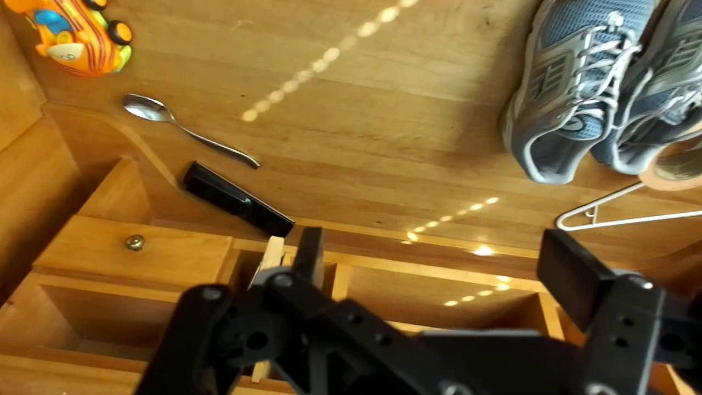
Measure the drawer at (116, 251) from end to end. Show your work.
Physical span ≈ 20.9 cm
Endpoints: (51, 243), (225, 266)
Apparent span = sqrt((225 - 51)^2 + (266 - 243)^2) = 176 px
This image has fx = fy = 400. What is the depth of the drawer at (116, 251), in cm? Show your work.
Distance from the camera = focal length * physical span / apparent span = 400 * 20.9 / 176 = 47.5 cm
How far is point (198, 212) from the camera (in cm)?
71.5
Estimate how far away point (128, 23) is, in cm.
49.9
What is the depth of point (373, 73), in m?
0.516
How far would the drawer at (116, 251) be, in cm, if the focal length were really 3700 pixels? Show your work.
Distance from the camera = focal length * physical span / apparent span = 3700 * 20.9 / 176 = 439.4 cm
